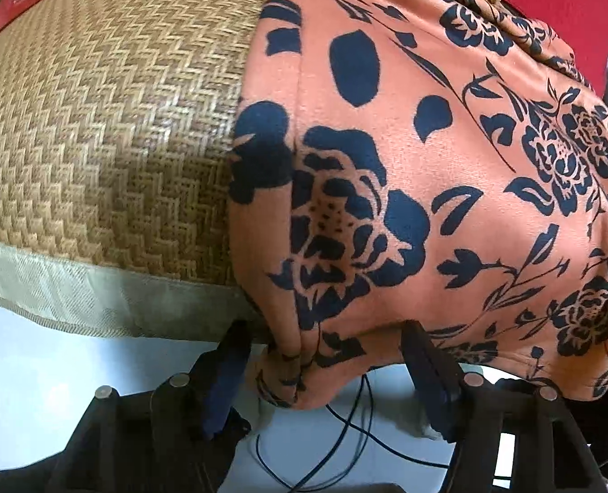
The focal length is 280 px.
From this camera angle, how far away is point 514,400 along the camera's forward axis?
0.176 ft

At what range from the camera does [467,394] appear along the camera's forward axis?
0.06 metres

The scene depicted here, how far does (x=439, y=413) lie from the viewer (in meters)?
0.06

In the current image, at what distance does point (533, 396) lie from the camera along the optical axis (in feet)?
0.17

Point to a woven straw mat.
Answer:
(100, 125)

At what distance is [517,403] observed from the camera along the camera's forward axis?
53mm

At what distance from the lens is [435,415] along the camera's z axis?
0.06 m
